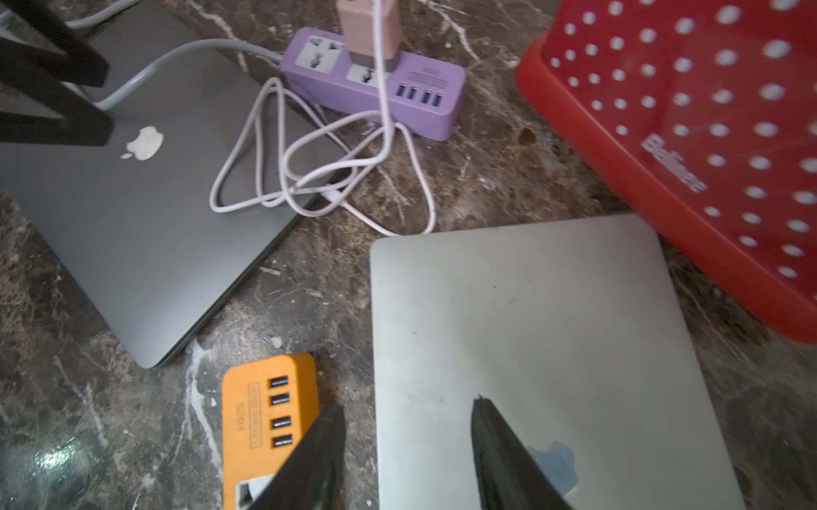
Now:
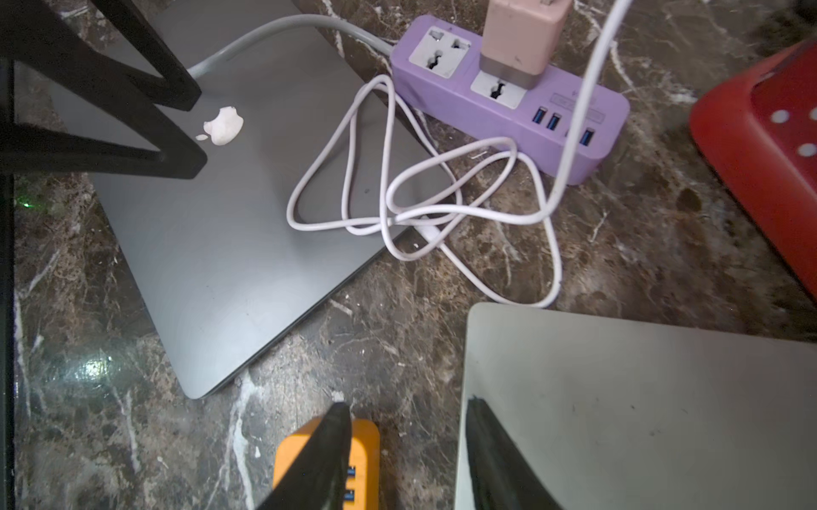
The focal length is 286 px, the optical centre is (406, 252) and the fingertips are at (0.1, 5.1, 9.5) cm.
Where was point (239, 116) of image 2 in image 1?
[159, 132]
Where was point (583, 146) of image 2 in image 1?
[434, 107]
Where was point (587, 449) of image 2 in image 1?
[465, 323]
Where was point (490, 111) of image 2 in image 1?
[364, 93]
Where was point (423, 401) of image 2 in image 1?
[346, 327]
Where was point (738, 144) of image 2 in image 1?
[542, 88]
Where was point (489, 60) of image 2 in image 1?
[354, 53]
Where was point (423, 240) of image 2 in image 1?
[329, 202]
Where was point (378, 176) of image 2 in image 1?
[277, 152]
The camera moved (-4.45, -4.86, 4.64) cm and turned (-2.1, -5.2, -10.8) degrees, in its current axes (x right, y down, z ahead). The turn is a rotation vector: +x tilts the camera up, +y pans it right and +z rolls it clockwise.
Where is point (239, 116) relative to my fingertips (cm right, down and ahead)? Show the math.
In image 1: (159, 132)
Lens distortion: small
With the camera's turn undone = (159, 132) rotated by (2.1, 5.2, 10.8) degrees = (223, 88)
Parallax in y = 88 − 116 = -28 px
Pixels from centre = 88 − 252 = -164 px
Depth = (focal length × move down − pixels from centre × move ahead) ÷ parallax = (286 × (-4.86) − (-164) × 4.64) ÷ (-28) = (-1389.96 − (-760.96)) ÷ (-28) = -629 ÷ (-28) = 22.5 cm
Right of the camera ≈ -13.2 cm
Down from the camera ≈ -10.0 cm
From the fingertips = (right, down, depth) − fingertips = (-13.2, -10.0, 22.5) − (0.1, 5.1, 9.5) = (-13.3, -15.1, 13.0) cm
Between the fingers? no
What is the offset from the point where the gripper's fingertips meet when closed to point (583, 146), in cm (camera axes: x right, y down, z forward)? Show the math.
In image 1: (434, 107)
Lens distortion: small
With the camera's turn undone = (434, 107) rotated by (2.1, 5.2, 10.8) degrees = (490, 102)
Parallax in x = 490 − 583 = -93 px
Pixels from centre = 490 − 406 = 84 px
Depth = (focal length × move right − pixels from centre × move ahead) ÷ parallax = (286 × (-4.45) − 84 × 4.64) ÷ (-93) = (-1272.7 − 389.76) ÷ (-93) = -1662.46 ÷ (-93) = 17.9 cm
Right of the camera ≈ 11.1 cm
Down from the camera ≈ -6.2 cm
From the fingertips = (right, down, depth) − fingertips = (11.1, -6.2, 17.9) − (0.1, 5.1, 9.5) = (11.0, -11.3, 8.4) cm
Between the fingers? no
